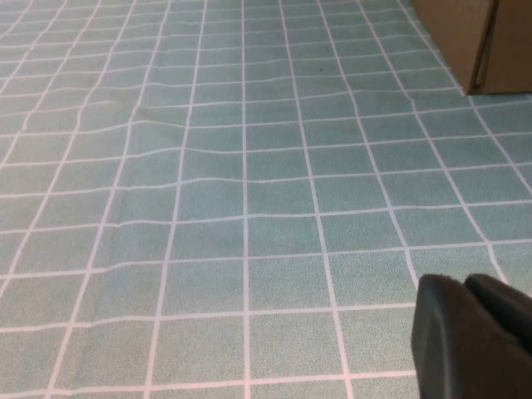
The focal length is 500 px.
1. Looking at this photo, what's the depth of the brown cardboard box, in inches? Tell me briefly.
The depth of the brown cardboard box is 16.2 inches.
